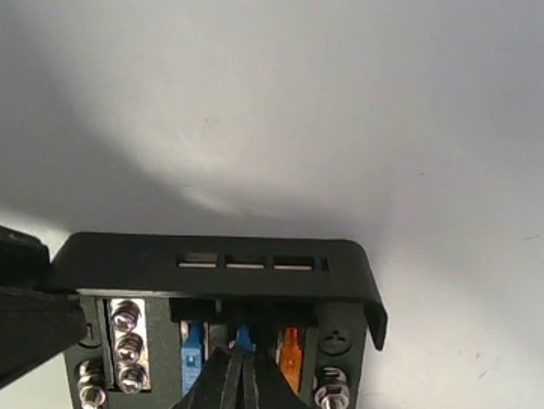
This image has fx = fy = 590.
How far do I shift left or right to line up with the blue fuse @ <193, 352>?
Answer:
Taken left-right from the claw, the blue fuse @ <193, 352> is located 1.0 cm to the left.
